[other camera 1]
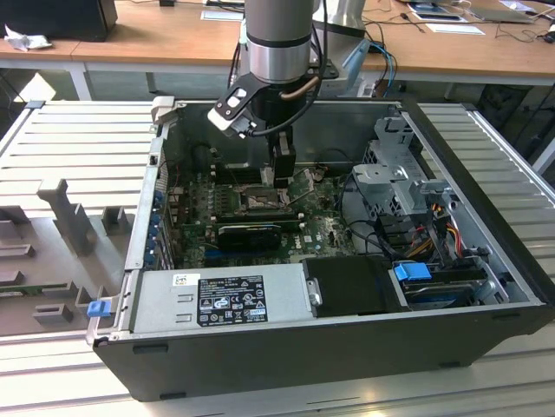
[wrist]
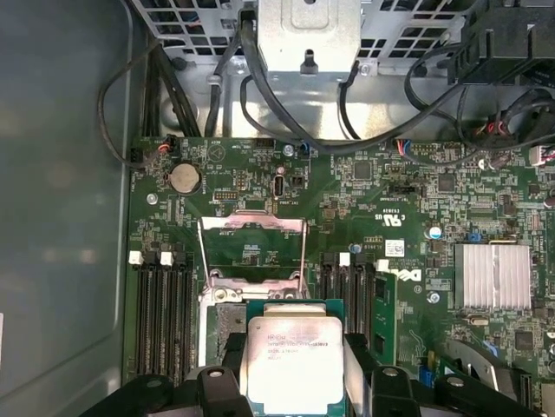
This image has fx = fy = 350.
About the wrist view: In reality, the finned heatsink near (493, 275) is 0.047 metres wide.
